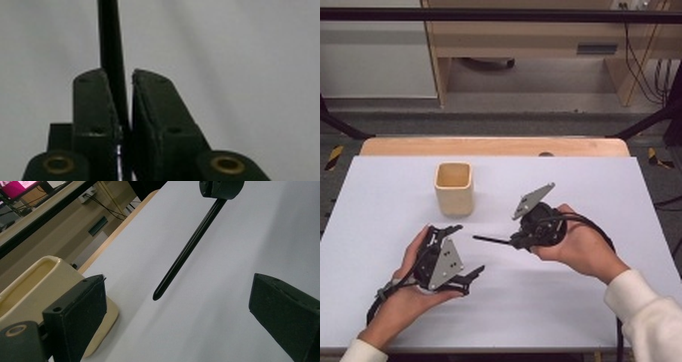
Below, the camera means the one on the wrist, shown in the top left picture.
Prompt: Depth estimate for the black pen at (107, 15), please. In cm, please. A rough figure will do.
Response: It's about 12 centimeters away.

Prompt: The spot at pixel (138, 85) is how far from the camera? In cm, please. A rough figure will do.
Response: Approximately 10 centimeters.

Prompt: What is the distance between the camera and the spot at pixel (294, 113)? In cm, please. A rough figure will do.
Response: Approximately 22 centimeters.

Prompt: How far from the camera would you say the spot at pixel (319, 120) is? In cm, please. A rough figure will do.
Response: About 22 centimeters.

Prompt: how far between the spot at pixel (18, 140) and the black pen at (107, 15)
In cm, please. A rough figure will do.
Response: It comes to 10 centimeters.

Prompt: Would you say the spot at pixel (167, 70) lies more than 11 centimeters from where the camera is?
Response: yes

